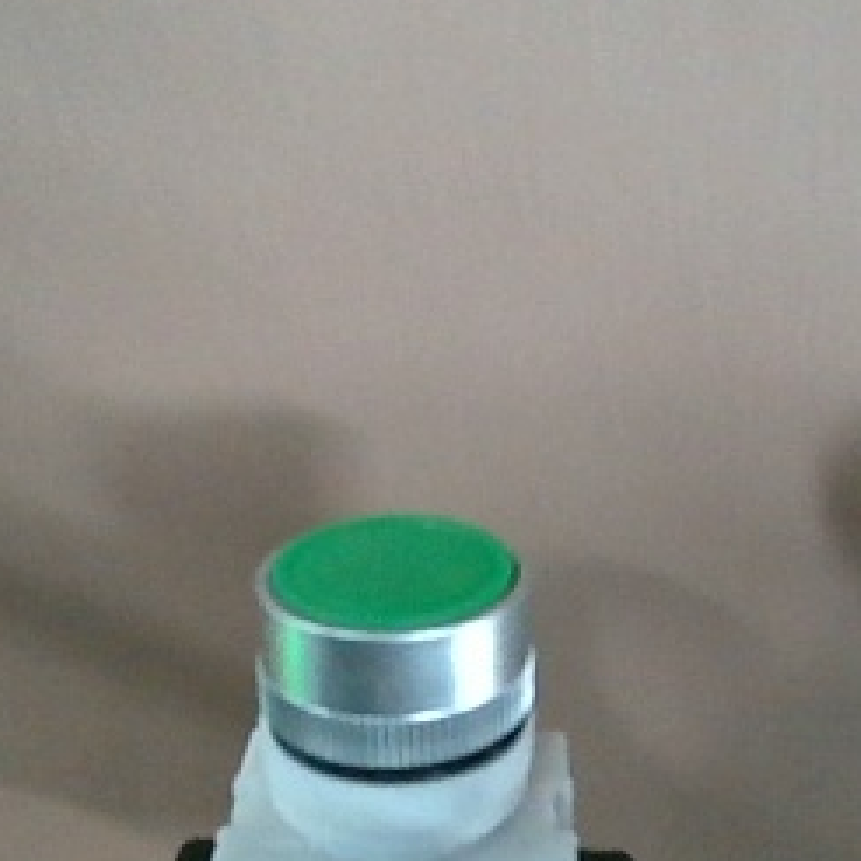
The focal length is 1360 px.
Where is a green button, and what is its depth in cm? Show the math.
Pixel: (376, 572)
Edge pixels: (271, 574), (516, 574)
Apparent span = 516 − 271 = 245 px
True span ≈ 2.5 cm
Distance from the camera = focal length × true span ÷ apparent span = 1360 × 2.5 ÷ 245 = 13.9 cm
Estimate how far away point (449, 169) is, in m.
0.170
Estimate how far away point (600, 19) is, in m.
0.165
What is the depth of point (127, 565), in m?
0.183
